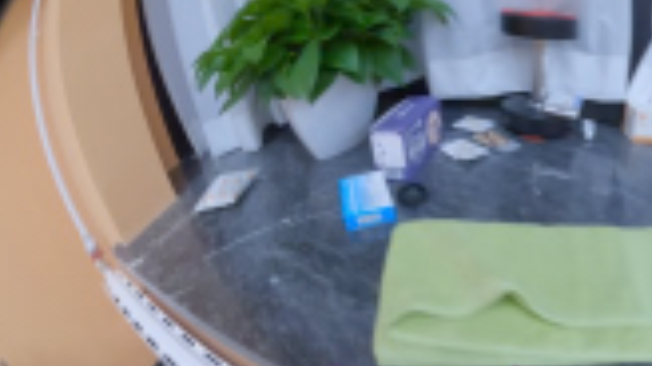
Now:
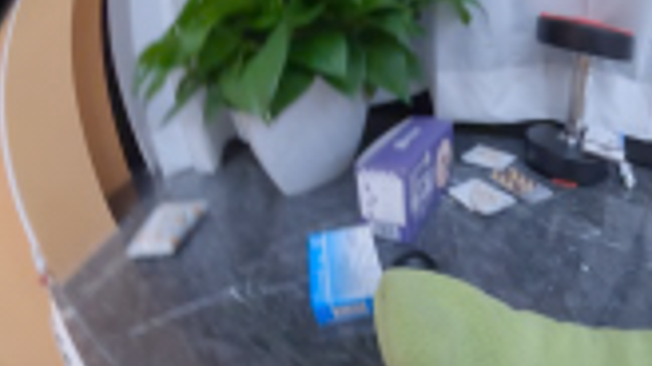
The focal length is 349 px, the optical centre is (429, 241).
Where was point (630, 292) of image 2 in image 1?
[570, 205]
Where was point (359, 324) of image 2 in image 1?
[376, 230]
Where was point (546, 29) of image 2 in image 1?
[507, 22]
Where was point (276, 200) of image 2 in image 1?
[312, 164]
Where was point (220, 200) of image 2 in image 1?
[268, 168]
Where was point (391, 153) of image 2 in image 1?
[394, 120]
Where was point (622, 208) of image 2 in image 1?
[577, 153]
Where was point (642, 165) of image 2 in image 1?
[603, 121]
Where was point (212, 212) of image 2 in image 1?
[262, 176]
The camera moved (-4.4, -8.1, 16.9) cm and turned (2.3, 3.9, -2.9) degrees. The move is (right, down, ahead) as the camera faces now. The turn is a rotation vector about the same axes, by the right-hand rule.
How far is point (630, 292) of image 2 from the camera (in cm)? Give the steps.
Same point in image 1: (570, 205)
Lens distortion: too large to triangulate
Depth by eye ≈ 34.3 cm
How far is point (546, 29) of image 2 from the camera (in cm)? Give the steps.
Same point in image 1: (507, 22)
Lens distortion: too large to triangulate
Depth by eye ≈ 42.2 cm
